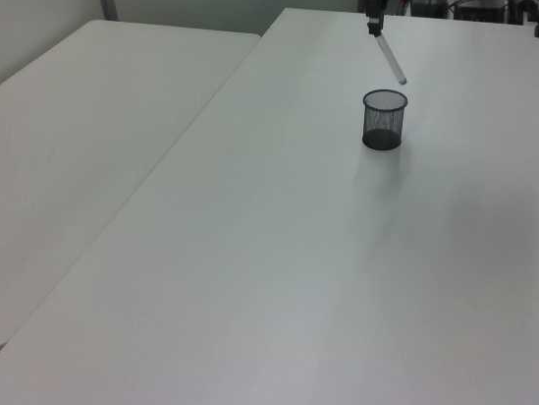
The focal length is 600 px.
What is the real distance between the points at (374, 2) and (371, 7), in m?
0.015
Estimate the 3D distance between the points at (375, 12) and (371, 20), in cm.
2.8
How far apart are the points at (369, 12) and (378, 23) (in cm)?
3.6
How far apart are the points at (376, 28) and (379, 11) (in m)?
0.056
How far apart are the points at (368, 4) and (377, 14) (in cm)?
3.0
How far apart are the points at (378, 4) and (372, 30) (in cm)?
8.0
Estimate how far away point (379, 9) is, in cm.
105.1
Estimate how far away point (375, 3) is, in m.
1.039
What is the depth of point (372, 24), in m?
1.106
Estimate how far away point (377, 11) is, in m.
1.058
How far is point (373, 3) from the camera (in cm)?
104.1
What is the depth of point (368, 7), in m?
1.054
